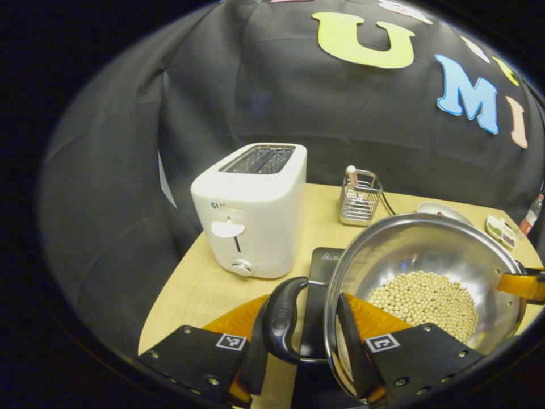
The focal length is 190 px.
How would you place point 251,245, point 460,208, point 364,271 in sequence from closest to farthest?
point 364,271
point 251,245
point 460,208

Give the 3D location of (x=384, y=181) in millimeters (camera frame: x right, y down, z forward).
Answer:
(372, -91, 521)

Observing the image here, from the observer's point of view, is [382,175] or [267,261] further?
[382,175]

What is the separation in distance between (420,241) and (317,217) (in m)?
0.253

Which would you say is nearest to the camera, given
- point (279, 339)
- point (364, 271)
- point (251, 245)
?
point (279, 339)

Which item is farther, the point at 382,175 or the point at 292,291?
the point at 382,175

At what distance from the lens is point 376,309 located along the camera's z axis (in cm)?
8.8

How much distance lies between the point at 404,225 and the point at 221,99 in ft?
1.939

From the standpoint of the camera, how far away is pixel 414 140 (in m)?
0.412

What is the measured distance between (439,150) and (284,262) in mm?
635

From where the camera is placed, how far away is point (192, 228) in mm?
764

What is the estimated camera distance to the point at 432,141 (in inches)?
15.22

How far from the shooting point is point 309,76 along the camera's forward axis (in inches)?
15.23

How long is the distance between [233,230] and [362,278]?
0.505ft

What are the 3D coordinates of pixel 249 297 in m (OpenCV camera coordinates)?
(-0.040, 0.152, 0.233)

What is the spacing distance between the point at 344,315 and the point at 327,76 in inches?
22.89

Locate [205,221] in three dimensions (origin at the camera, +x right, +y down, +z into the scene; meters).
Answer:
(-0.081, 0.023, 0.207)

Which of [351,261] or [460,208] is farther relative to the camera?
[460,208]

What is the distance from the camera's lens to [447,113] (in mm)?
309

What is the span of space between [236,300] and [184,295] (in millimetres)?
89

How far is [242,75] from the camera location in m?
0.408

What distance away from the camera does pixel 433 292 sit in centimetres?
13.9

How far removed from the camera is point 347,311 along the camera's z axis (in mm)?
92
